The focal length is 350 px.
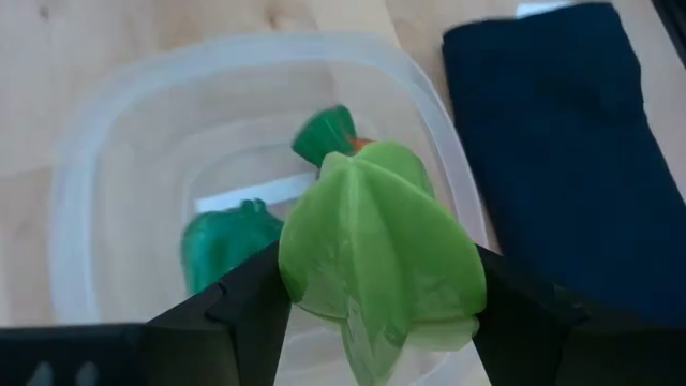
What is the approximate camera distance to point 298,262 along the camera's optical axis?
0.272ft

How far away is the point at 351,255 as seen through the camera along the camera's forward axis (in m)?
0.074

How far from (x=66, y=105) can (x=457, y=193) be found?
8.71 inches

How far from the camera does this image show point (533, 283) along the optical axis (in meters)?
0.075

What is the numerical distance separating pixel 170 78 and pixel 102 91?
39 mm

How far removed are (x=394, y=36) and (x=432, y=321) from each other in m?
0.185

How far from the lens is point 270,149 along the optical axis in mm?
191

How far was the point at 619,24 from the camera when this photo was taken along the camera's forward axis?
0.208m

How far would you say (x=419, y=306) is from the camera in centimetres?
8.0

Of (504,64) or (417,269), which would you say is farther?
(504,64)

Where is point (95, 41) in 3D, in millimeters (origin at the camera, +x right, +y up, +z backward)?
(-146, 90, -200)

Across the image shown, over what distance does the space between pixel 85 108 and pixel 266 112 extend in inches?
3.99

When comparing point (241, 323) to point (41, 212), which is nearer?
point (241, 323)

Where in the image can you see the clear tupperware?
(128, 128)

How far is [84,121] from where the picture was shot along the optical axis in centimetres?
19.0

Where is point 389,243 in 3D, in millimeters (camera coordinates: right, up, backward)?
(10, -10, -77)

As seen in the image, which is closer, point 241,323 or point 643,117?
point 241,323

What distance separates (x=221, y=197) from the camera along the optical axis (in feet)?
0.602
